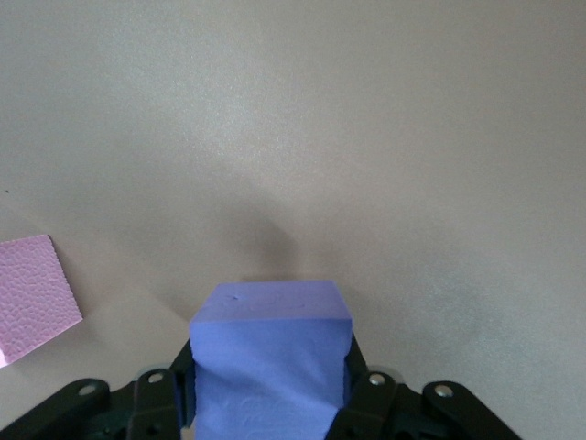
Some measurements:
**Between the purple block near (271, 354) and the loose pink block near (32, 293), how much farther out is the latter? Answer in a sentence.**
In this image, the loose pink block near (32, 293) is behind the purple block near (271, 354) by roughly 6.6 centimeters.

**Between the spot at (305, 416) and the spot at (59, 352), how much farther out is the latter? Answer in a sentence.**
In this image, the spot at (59, 352) is behind the spot at (305, 416) by roughly 9.6 centimeters.

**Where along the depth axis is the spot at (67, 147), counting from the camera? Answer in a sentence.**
Judging by eye, the spot at (67, 147) is 21.9 centimeters from the camera.

